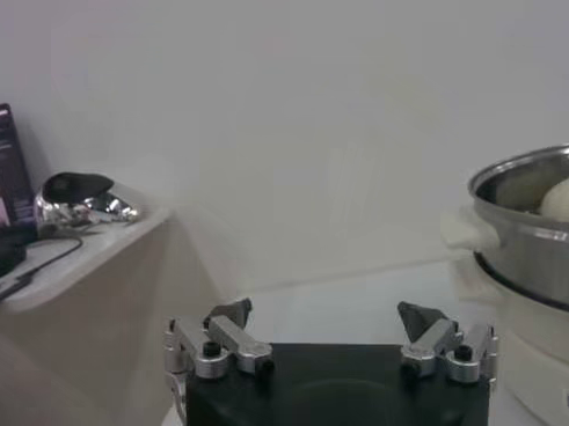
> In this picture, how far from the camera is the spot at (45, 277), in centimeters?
about 49 centimeters
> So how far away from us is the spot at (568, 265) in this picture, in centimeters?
about 26 centimeters
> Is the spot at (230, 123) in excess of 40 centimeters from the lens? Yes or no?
yes
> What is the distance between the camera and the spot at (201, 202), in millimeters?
about 748 millimeters
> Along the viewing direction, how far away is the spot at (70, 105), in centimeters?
about 73 centimeters
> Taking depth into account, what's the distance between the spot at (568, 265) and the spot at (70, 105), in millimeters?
about 798 millimeters
